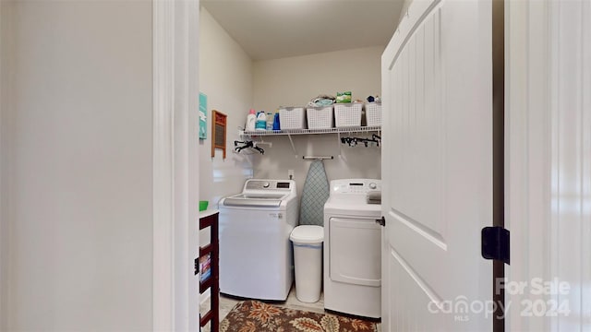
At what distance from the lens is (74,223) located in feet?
2.44

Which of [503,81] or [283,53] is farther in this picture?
[283,53]

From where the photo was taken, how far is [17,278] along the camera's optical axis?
2.73 ft

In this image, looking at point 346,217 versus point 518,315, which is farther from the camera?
point 346,217

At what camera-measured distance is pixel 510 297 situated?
0.56 meters

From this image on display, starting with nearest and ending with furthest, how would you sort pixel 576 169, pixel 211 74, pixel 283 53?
pixel 576 169, pixel 211 74, pixel 283 53

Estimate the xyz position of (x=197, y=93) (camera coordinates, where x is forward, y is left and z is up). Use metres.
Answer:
(0.71, 0.31, 0.23)

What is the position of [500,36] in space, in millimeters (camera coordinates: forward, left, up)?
(648, -584, 371)

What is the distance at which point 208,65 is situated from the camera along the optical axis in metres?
2.02

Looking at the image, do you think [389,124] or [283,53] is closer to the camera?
[389,124]

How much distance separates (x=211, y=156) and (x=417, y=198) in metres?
1.72

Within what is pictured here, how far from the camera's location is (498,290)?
0.63 metres

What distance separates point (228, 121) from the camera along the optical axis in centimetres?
235

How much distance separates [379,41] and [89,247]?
283 cm

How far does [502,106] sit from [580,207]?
0.31 metres

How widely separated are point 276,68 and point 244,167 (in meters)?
1.30

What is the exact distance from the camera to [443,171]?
738 millimetres

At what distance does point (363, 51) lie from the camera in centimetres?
258

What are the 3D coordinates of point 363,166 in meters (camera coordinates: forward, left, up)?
(2.56, -0.77, -0.01)

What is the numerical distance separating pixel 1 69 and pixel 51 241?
0.64 metres

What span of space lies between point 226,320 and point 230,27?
2617 mm

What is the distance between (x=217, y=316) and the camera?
4.77 feet

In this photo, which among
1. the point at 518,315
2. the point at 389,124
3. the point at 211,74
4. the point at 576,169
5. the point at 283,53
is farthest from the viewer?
the point at 283,53
